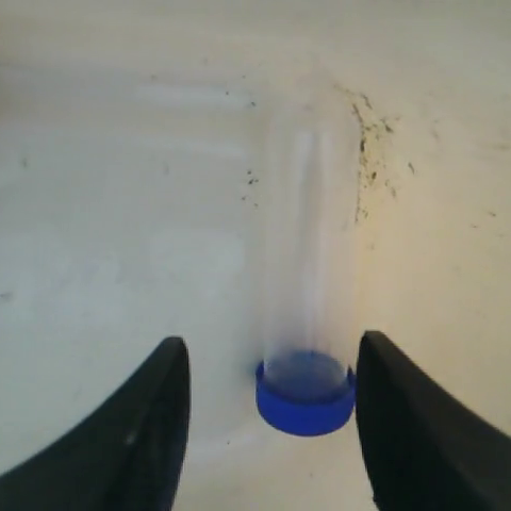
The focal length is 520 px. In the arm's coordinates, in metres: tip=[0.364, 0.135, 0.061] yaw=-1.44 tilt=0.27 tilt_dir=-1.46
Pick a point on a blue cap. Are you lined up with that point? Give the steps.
Blue cap: pixel (295, 417)
Where the gripper would land: (224, 270)
Error right in the image ~ 0.019 m
Error up in the image ~ -0.042 m
Image right, in the arm's axes = (cos(yaw), sin(yaw)) = (cos(-1.44), sin(-1.44)) = (0.130, -0.991)
Image up, in the arm's axes = (-sin(yaw), cos(yaw)) = (0.991, 0.130)
Move = error right * image right + error up * image up = 0.019 * (0.130, -0.991) + (-0.042) * (0.991, 0.130) = (-0.039, -0.024) m
Goal = tip + move = (0.364, 0.135) + (-0.039, -0.024) = (0.325, 0.111) m
Length of the move = sqrt((-0.039)**2 + (-0.024)**2) = 0.046 m
Lined up (within 0.02 m)? 0.046 >= 0.02, so no
